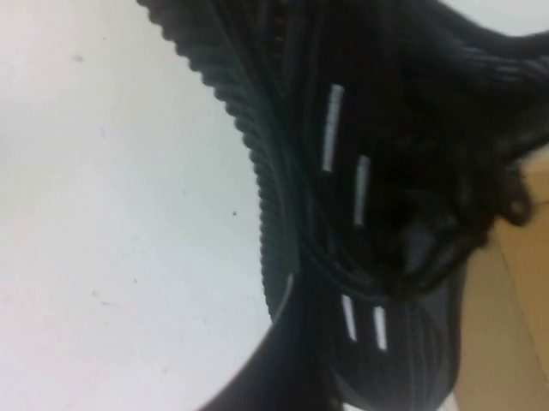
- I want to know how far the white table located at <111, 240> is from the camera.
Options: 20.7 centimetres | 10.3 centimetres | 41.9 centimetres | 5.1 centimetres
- 41.9 centimetres
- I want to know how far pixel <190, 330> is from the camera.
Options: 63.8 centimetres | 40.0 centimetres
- 40.0 centimetres
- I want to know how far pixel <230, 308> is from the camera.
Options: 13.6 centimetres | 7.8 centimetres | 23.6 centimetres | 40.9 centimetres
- 40.9 centimetres
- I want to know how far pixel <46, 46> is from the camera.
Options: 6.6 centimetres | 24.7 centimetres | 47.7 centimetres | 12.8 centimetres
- 47.7 centimetres
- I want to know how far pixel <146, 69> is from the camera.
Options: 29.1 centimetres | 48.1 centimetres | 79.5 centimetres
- 48.1 centimetres
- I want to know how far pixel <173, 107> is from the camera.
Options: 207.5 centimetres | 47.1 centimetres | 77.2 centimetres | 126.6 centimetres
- 47.1 centimetres
